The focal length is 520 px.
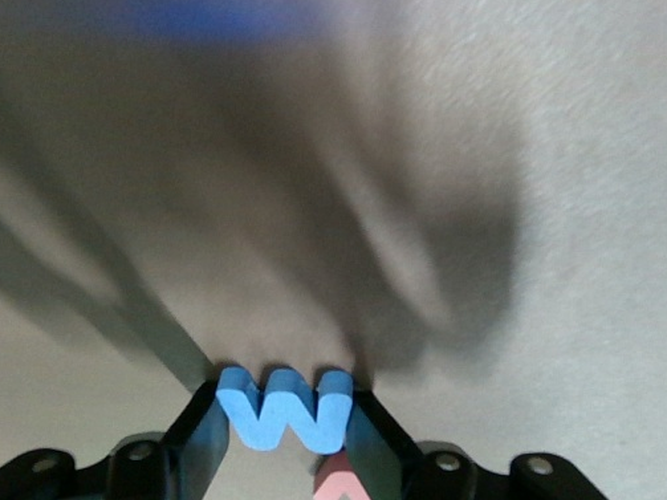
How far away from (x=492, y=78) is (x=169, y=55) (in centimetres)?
5.6

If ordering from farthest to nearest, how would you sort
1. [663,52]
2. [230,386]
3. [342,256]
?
[230,386] → [342,256] → [663,52]

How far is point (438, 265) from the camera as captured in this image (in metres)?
0.115

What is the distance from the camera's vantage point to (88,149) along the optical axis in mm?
101

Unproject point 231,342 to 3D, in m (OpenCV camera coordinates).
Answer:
(-0.027, 0.025, 0.137)

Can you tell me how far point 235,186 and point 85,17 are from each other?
0.131ft

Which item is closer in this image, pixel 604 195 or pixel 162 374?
pixel 604 195

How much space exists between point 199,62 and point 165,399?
10.8 centimetres

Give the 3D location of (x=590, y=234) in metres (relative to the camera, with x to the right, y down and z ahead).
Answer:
(0.053, -0.003, 0.106)

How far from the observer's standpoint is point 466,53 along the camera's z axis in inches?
3.32

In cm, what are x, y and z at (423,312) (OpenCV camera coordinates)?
(2.2, 1.5, 12.5)

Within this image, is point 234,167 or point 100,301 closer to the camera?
point 234,167

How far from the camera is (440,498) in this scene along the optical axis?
9.9 centimetres

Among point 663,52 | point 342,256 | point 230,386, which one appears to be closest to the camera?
point 663,52

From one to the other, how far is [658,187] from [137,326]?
12.4 centimetres

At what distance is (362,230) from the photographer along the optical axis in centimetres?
11.0

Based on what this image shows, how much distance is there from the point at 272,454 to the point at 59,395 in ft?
0.231

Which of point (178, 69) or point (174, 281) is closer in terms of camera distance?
point (178, 69)

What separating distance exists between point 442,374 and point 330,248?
5.2cm

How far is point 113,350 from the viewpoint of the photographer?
5.63 inches

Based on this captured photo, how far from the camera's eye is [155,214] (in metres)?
0.110

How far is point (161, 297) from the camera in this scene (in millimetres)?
128

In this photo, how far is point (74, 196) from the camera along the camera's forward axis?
0.357ft
